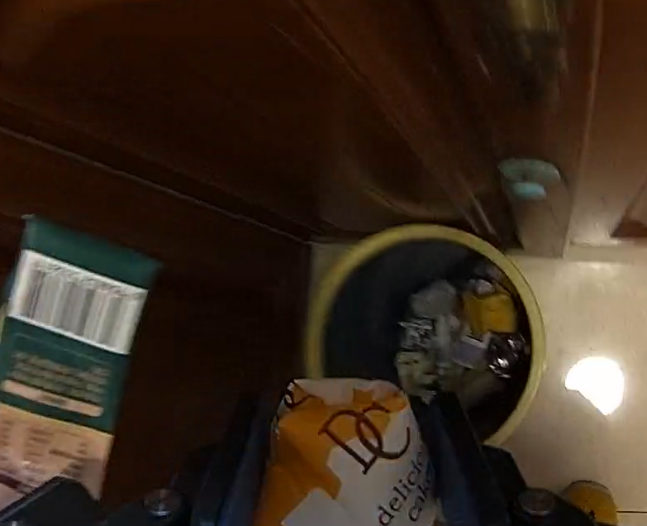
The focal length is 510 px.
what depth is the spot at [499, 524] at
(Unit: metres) 0.072 m.
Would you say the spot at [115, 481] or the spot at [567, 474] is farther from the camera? the spot at [567, 474]
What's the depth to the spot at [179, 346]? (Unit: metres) Approximately 0.499 m.
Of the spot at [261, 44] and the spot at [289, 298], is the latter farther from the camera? yes
